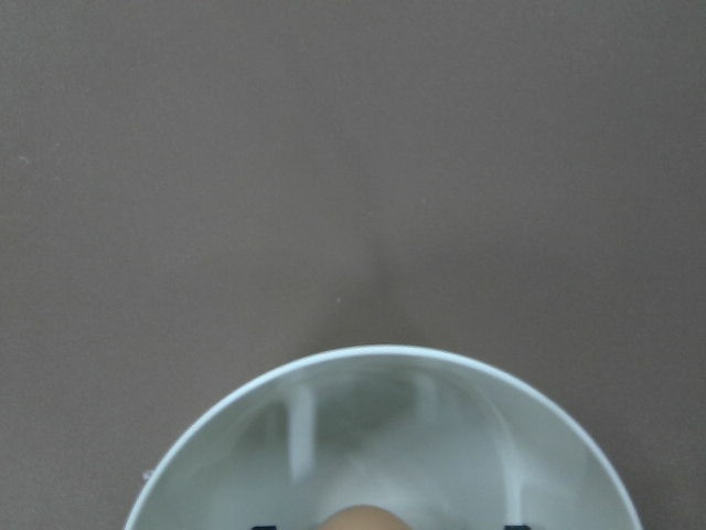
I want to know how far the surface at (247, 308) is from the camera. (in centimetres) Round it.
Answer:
around 16 centimetres
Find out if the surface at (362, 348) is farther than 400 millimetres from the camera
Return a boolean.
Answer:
false
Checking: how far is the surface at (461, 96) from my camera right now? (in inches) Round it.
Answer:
around 6 inches
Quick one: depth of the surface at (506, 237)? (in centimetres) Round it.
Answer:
around 16 centimetres
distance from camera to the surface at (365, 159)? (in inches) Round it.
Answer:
around 6 inches
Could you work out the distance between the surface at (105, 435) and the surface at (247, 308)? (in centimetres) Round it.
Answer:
around 6 centimetres
